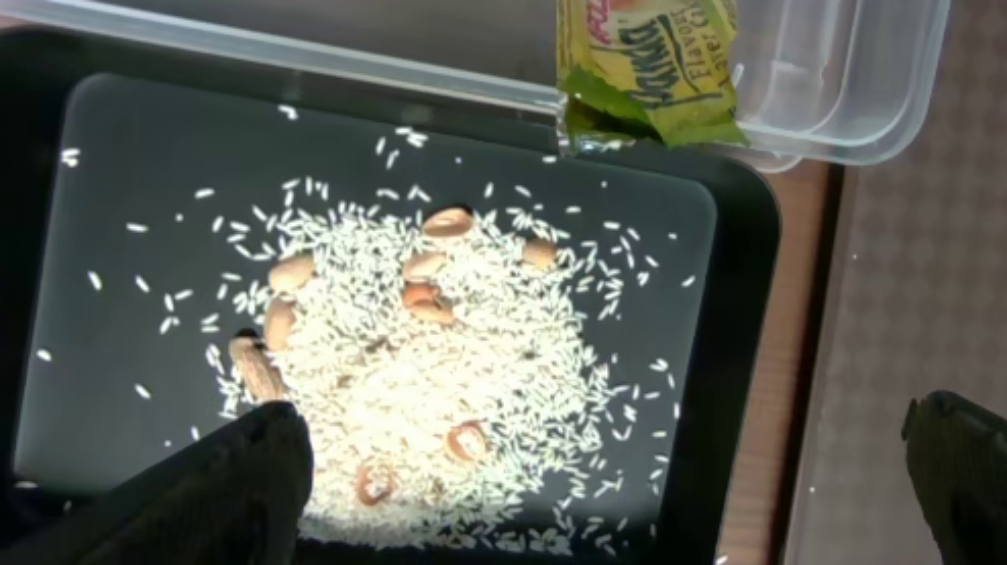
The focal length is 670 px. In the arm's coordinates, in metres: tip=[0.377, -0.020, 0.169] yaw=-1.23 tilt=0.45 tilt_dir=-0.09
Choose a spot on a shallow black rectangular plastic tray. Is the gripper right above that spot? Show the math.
Shallow black rectangular plastic tray: at (15, 82)
Spot straight below the gripper: (512, 262)
Offset right in the picture ≈ -0.161 m
Offset up in the picture ≈ 0.063 m
Picture right, in the arm's axes = (cos(yaw), sin(yaw)) = (cos(-1.23), sin(-1.23)) = (0.334, -0.942)
Picture up, in the arm's axes = (-sin(yaw), cos(yaw)) = (0.942, 0.334)
Move = offset right × picture right + offset up × picture up = -0.161 × (0.334, -0.942) + 0.063 × (0.942, 0.334) = (0.006, 0.173) m
New position = tip + move = (0.377, -0.020) + (0.006, 0.173) = (0.383, 0.153) m
Distance to move = √(0.006² + 0.173²) = 0.173 m
Lined up (within 0.02 m)? 0.173 ≥ 0.02, so no
